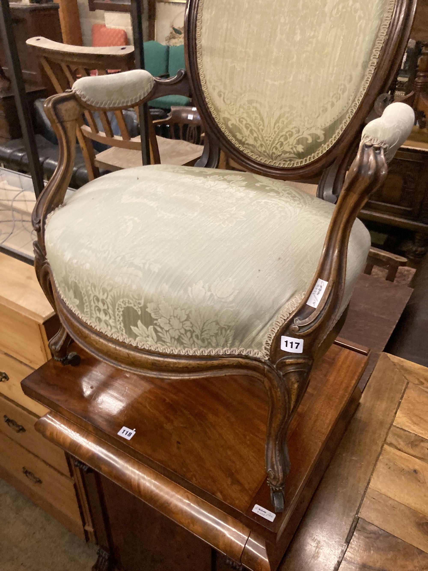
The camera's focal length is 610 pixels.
Query: How long is the wooden chair seat at (165, 154) at its longest point?
Result: Roughly 0.44m.
Query: Tell me the distance between the wooden slat back chair at (120, 144) and the scrolled wood arm at (341, 228).
Result: Roughly 1.40m.
